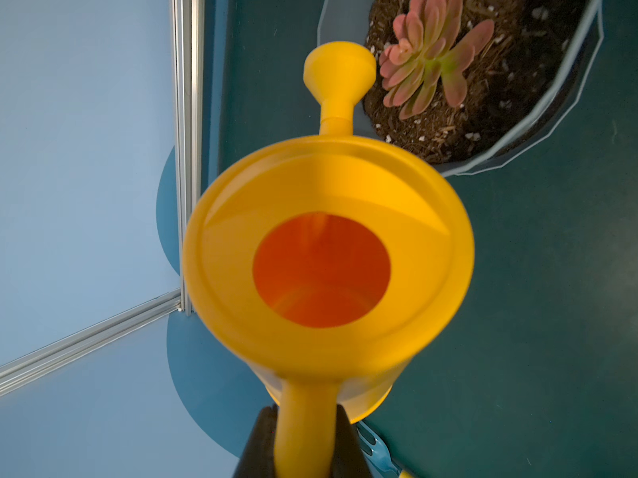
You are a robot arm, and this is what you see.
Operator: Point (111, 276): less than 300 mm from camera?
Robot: no
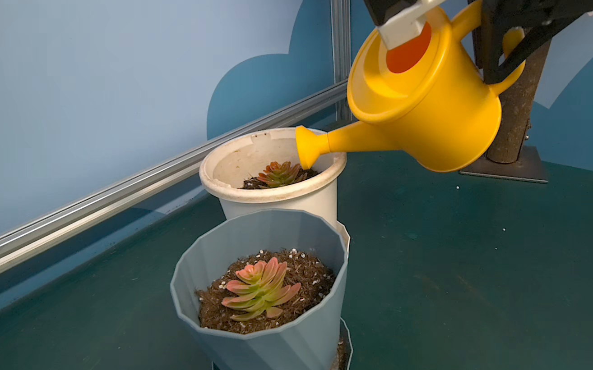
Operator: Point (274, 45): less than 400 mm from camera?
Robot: no
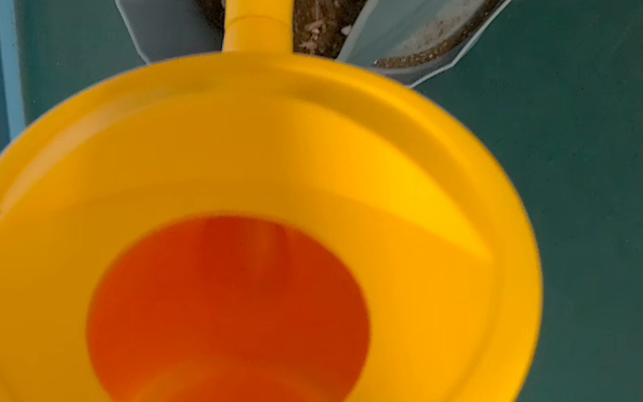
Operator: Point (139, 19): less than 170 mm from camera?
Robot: no
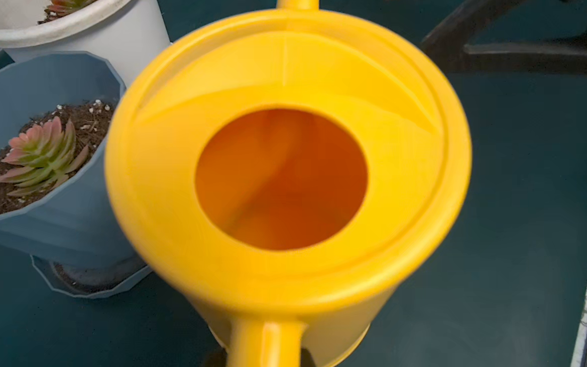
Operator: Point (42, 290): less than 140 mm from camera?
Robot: no
